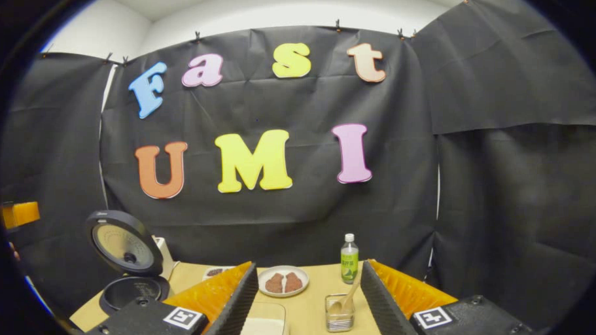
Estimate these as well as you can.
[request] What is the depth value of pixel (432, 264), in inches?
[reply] It's 36.9 in away.
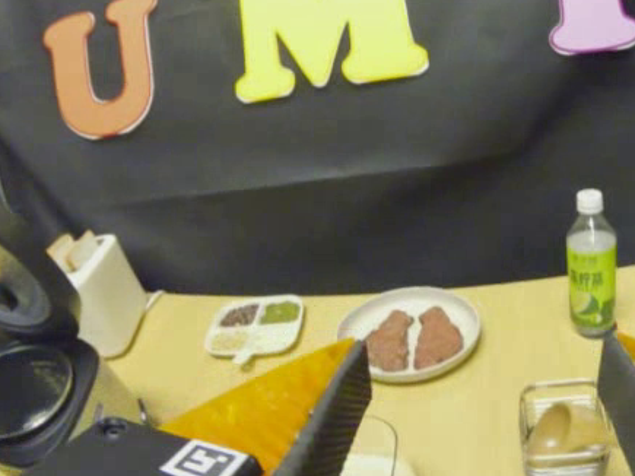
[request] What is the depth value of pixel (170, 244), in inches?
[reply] It's 39.4 in away.
